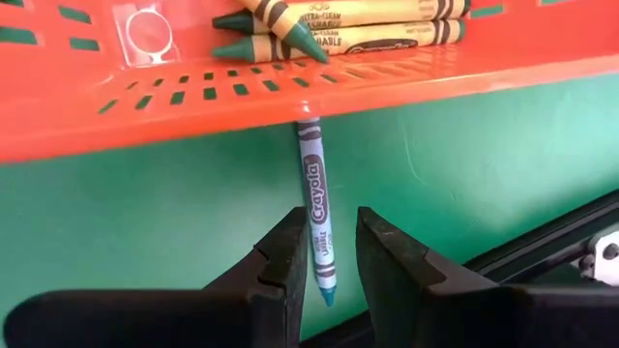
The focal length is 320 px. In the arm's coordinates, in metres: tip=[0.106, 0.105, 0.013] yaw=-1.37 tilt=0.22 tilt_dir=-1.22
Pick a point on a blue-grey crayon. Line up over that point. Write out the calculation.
Blue-grey crayon: pixel (316, 209)
Spot straight below the gripper: (322, 200)
Gap right in the image ≈ -0.003 m
Gap up in the image ≈ -0.004 m
Image right, in the arm's axes = (cos(yaw), sin(yaw)) = (cos(-1.37), sin(-1.37)) = (0.199, -0.980)
Image up, in the arm's axes = (-sin(yaw), cos(yaw)) = (0.980, 0.199)
Move = gap right × image right + gap up × image up = -0.003 × (0.199, -0.980) + (-0.004) × (0.980, 0.199) = (-0.005, 0.002) m
Goal = tip + move = (0.106, 0.105) + (-0.005, 0.002) = (0.101, 0.107) m
Distance to move = √((-0.005)² + 0.002²) = 0.005 m
Lined up to begin with (within 0.02 m)? 0.005 < 0.02, so yes
